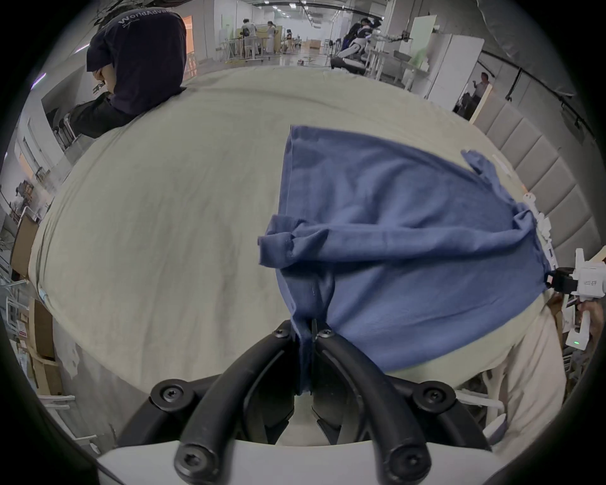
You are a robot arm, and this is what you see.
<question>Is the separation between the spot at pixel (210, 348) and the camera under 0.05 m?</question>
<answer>no</answer>
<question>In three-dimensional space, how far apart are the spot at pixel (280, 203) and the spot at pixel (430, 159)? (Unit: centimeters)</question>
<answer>Straight line: 26.2 cm.</answer>
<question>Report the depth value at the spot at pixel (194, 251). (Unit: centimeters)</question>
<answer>I'd say 14.0 cm.</answer>
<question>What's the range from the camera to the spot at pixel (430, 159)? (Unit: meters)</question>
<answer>Depth: 0.229 m.</answer>
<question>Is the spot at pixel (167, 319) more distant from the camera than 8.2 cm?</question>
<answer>yes</answer>
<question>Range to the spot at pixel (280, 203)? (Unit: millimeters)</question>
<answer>The depth is 169 mm.</answer>
